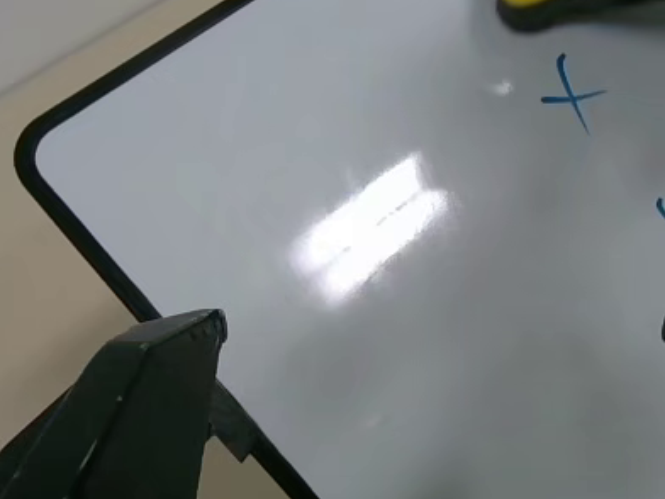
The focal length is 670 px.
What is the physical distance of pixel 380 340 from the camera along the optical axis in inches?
6.70

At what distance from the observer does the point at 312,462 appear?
0.158m

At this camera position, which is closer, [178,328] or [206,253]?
[178,328]

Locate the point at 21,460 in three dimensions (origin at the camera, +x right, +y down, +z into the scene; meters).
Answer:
(-0.029, 0.020, 0.065)

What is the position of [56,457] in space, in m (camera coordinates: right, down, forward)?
(-0.025, 0.019, 0.063)

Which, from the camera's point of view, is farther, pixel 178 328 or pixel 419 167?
pixel 419 167

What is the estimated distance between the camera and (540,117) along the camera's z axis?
7.49 inches

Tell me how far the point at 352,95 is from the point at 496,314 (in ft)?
0.236

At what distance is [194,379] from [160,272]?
79mm

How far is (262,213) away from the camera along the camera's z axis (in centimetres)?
17.3

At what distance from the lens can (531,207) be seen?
185 mm

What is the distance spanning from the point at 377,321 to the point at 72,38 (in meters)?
0.144

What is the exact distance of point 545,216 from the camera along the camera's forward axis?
0.185m

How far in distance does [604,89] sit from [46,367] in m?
0.184

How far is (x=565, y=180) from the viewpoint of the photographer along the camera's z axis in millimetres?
188

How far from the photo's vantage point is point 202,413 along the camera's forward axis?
98 mm

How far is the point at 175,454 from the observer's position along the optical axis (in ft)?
0.271

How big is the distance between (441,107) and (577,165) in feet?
0.140

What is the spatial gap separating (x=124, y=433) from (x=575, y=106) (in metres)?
0.165

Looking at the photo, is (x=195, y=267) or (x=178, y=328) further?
(x=195, y=267)

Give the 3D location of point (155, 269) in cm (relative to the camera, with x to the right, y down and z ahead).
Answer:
(-4.3, 0.5, 16.8)
